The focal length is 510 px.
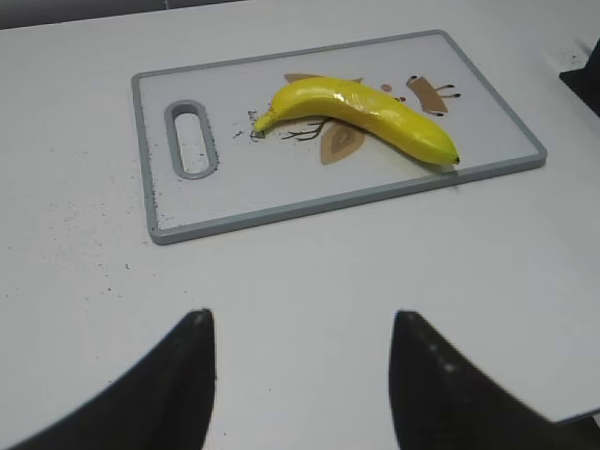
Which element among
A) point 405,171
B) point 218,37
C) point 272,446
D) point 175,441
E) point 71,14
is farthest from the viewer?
point 71,14

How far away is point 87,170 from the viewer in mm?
446

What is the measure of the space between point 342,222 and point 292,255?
0.168ft

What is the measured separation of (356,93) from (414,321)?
372 mm

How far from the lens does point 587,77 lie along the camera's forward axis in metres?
0.51

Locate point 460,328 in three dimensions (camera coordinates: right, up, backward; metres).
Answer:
(0.110, -0.071, -0.355)

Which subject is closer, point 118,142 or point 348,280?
point 348,280

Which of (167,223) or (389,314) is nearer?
(389,314)

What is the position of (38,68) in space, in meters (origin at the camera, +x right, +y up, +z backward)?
(-0.277, 0.167, -0.539)

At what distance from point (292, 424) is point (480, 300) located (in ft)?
0.52

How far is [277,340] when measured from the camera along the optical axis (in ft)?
1.14

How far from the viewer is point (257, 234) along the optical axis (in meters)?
0.40

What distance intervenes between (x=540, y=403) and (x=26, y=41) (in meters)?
0.61

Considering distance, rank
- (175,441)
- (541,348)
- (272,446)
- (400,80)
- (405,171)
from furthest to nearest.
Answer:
(400,80) > (405,171) > (541,348) > (272,446) > (175,441)

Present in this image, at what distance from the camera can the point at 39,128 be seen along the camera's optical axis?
0.48 meters

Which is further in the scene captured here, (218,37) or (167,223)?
(218,37)

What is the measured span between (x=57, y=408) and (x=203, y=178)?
20.3cm

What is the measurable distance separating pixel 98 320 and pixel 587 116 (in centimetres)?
46.7

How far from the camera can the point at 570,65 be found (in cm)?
54.0

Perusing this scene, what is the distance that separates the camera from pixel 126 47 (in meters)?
0.56

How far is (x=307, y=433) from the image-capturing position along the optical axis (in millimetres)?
311

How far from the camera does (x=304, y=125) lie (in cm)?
47.4

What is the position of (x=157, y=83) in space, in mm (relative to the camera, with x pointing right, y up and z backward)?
(-145, 144, -516)
